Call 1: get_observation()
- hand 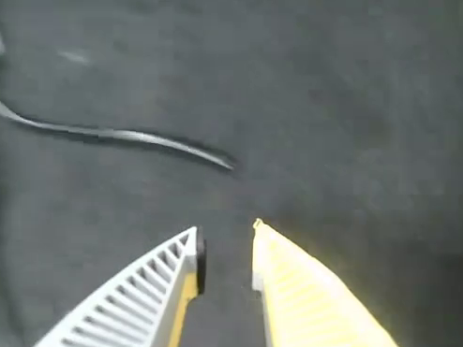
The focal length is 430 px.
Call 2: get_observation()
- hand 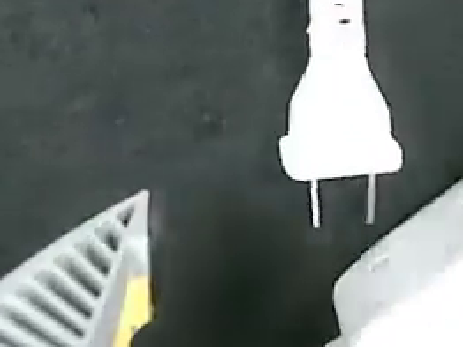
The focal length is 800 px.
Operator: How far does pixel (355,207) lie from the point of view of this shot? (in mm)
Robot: 180
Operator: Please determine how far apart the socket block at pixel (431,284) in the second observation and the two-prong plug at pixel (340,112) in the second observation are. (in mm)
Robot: 37
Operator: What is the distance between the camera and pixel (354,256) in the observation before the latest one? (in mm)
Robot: 162
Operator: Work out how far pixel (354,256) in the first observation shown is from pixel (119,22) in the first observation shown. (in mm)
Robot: 148
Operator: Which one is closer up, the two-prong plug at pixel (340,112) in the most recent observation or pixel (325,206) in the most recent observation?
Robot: two-prong plug at pixel (340,112) in the most recent observation
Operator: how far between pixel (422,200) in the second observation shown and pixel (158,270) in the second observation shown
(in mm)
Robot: 61
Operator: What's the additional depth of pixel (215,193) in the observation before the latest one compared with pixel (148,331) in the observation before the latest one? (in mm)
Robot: 88
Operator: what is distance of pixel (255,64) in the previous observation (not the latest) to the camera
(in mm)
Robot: 185
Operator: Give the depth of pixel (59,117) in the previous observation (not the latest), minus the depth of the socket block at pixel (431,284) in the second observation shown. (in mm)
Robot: 37
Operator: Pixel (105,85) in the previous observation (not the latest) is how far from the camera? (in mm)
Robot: 194
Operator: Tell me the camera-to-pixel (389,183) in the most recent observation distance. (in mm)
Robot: 180
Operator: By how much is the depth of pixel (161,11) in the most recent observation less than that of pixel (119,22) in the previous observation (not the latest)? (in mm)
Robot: 37
